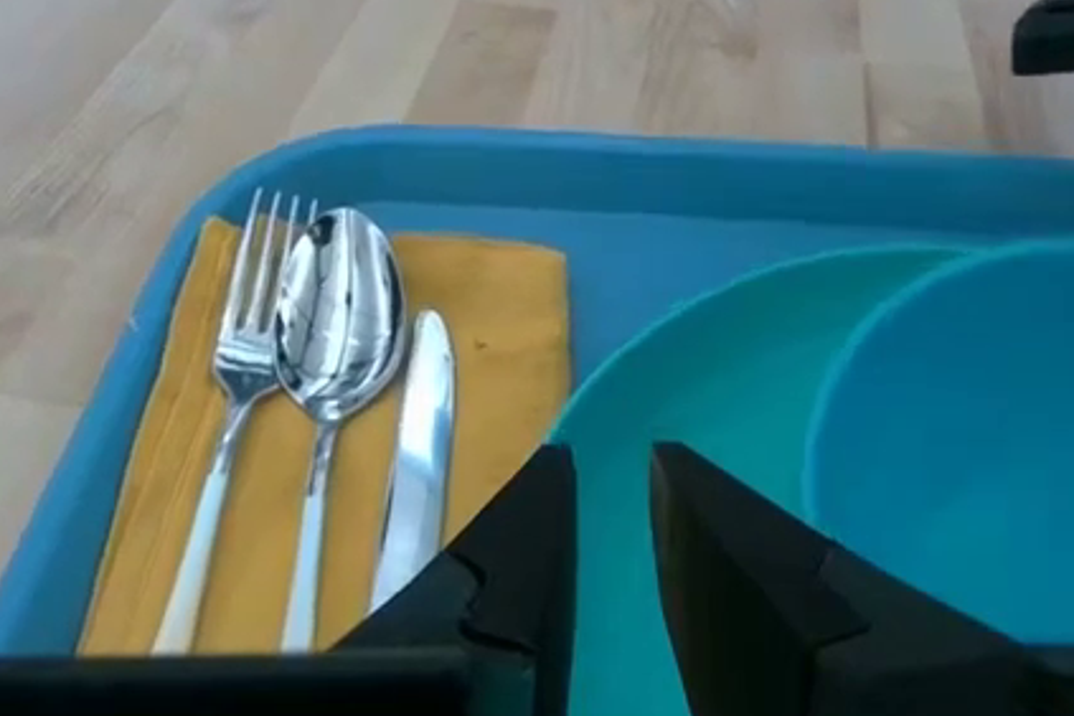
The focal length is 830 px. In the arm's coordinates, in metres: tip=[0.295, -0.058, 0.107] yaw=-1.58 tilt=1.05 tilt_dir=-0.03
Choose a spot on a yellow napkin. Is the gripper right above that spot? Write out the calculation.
Yellow napkin: pixel (488, 280)
Spot straight below the gripper: (551, 714)
Offset right in the picture: about -0.020 m
Offset up in the picture: about 0.126 m
Picture right, in the arm's axes = (cos(yaw), sin(yaw)) = (cos(-1.58), sin(-1.58)) = (-0.009, -1.000)
Picture up, in the arm's axes = (-sin(yaw), cos(yaw)) = (1.000, -0.009)
Move = offset right * picture right + offset up * picture up = -0.020 * (-0.009, -1.000) + 0.126 * (1.000, -0.009) = (0.126, 0.019) m
Target = tip + move = (0.295, -0.058) + (0.126, 0.019) = (0.421, -0.039) m
Length of the move = sqrt(0.126^2 + 0.019^2) = 0.127 m
Lined up (within 0.02 m)? 0.127 >= 0.02, so no
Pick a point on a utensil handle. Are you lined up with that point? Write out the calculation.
Utensil handle: pixel (308, 549)
Spot straight below the gripper: (551, 714)
Offset right in the picture: about -0.063 m
Offset up in the picture: about 0.036 m
Picture right, in the arm's axes = (cos(yaw), sin(yaw)) = (cos(-1.58), sin(-1.58)) = (-0.009, -1.000)
Picture up, in the arm's axes = (-sin(yaw), cos(yaw)) = (1.000, -0.009)
Move = offset right * picture right + offset up * picture up = -0.063 * (-0.009, -1.000) + 0.036 * (1.000, -0.009) = (0.037, 0.063) m
Target = tip + move = (0.295, -0.058) + (0.037, 0.063) = (0.332, 0.005) m
Length of the move = sqrt(0.037^2 + 0.063^2) = 0.073 m
Lined up (within 0.02 m)? 0.073 >= 0.02, so no
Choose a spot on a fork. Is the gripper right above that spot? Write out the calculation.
Fork: pixel (242, 366)
Spot straight below the gripper: (551, 714)
Offset right in the picture: about -0.092 m
Offset up in the picture: about 0.092 m
Picture right, in the arm's axes = (cos(yaw), sin(yaw)) = (cos(-1.58), sin(-1.58)) = (-0.009, -1.000)
Picture up, in the arm's axes = (-sin(yaw), cos(yaw)) = (1.000, -0.009)
Move = offset right * picture right + offset up * picture up = -0.092 * (-0.009, -1.000) + 0.092 * (1.000, -0.009) = (0.093, 0.091) m
Target = tip + move = (0.295, -0.058) + (0.093, 0.091) = (0.388, 0.033) m
Length of the move = sqrt(0.093^2 + 0.091^2) = 0.130 m
Lined up (within 0.02 m)? 0.130 >= 0.02, so no
